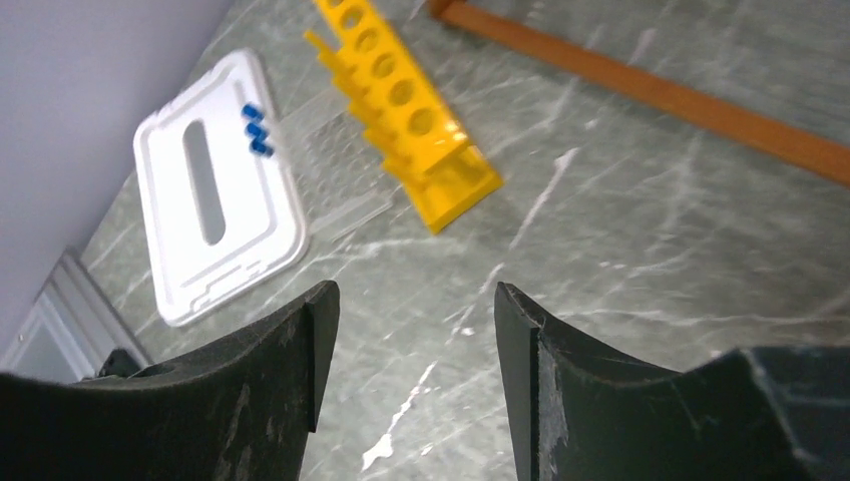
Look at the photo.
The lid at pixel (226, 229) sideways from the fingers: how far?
Left: 22.2 cm.
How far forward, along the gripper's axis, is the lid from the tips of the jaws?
23.1 cm.
